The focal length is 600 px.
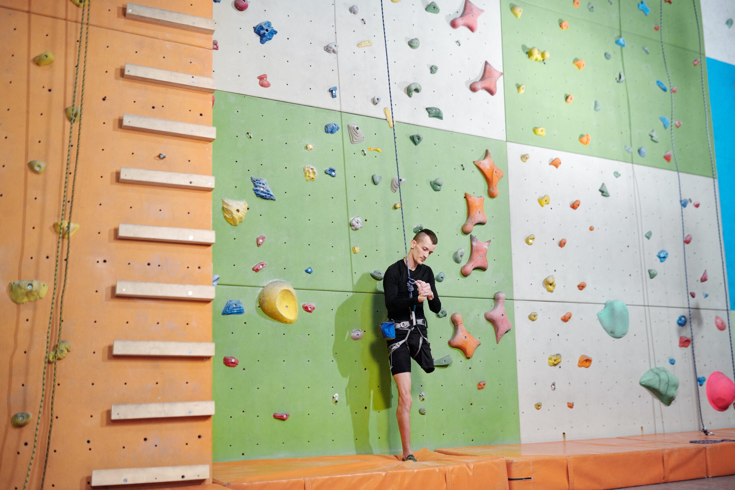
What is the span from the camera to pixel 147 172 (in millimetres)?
2600

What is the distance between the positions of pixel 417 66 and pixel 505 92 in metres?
0.87

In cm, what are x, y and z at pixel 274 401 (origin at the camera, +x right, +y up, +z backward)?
(-56, -93, -359)

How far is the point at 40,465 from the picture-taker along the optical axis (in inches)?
88.7

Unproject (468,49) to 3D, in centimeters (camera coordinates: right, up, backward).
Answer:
(80, 156, -480)

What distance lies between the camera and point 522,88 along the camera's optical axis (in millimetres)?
5023

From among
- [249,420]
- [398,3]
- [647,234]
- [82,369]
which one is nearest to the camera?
[82,369]

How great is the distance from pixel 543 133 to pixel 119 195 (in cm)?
364

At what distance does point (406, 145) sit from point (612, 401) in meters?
2.74

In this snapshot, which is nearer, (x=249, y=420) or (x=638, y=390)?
(x=249, y=420)

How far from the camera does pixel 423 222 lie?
434 centimetres

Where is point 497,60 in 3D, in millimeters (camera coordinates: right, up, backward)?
(1068, 1514, -4949)

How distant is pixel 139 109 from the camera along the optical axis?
8.77 feet

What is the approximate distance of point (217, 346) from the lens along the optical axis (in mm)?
3492

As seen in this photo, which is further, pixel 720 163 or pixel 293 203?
pixel 720 163

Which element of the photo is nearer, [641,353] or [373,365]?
[373,365]

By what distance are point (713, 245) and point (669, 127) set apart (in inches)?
48.9

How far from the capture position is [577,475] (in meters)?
3.51

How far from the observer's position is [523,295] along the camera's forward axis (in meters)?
4.71

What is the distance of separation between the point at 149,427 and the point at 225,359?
1.07m

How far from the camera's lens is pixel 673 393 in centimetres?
529

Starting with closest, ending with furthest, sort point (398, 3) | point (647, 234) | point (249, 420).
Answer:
point (249, 420) < point (398, 3) < point (647, 234)

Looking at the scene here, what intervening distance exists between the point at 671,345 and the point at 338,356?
11.0 feet
